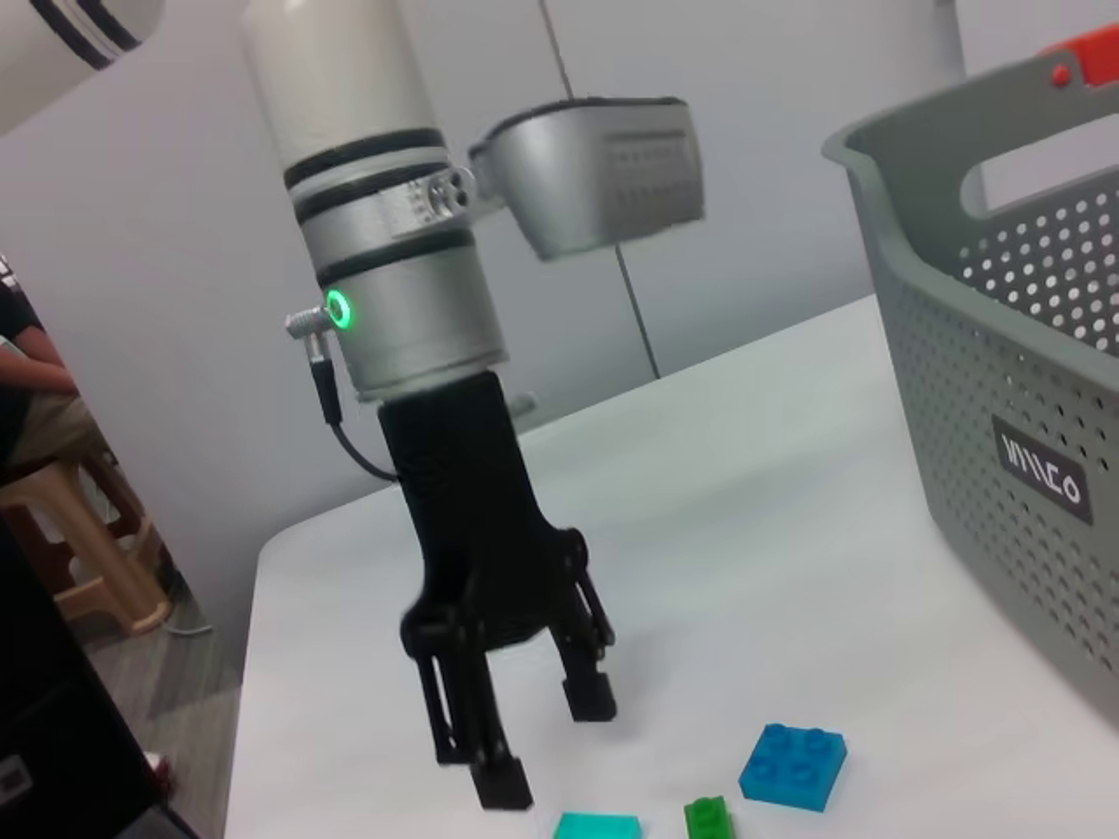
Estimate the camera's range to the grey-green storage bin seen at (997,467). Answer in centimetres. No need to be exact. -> The camera is 39 centimetres from the grey-green storage bin seen at (997,467).
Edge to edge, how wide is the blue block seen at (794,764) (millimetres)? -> The blue block seen at (794,764): about 33 millimetres.
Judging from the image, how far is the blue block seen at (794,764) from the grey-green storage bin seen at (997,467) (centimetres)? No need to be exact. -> Estimated: 13 centimetres.
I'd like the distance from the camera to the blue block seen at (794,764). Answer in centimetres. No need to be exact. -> Approximately 40 centimetres.
